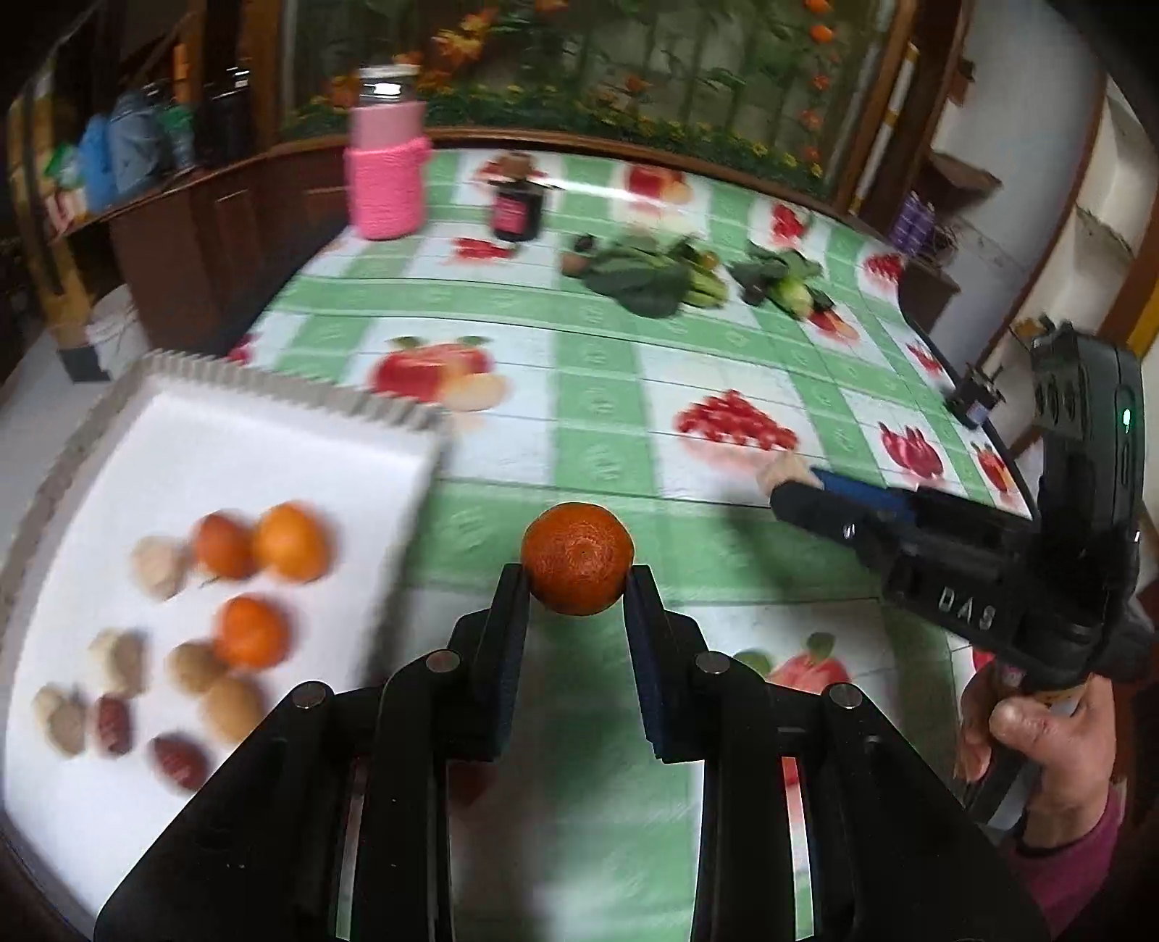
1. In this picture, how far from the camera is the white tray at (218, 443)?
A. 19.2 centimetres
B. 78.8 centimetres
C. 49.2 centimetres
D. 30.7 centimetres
A. 19.2 centimetres
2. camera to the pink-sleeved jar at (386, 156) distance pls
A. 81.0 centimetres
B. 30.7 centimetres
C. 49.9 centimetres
B. 30.7 centimetres
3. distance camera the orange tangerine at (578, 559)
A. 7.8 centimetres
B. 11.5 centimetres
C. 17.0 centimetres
B. 11.5 centimetres
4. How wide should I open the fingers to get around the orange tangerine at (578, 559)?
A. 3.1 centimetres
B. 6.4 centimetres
A. 3.1 centimetres
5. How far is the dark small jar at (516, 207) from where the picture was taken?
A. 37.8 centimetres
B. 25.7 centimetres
A. 37.8 centimetres
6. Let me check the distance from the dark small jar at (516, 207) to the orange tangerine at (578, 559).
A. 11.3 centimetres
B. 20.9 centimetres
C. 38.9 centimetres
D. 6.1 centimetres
C. 38.9 centimetres
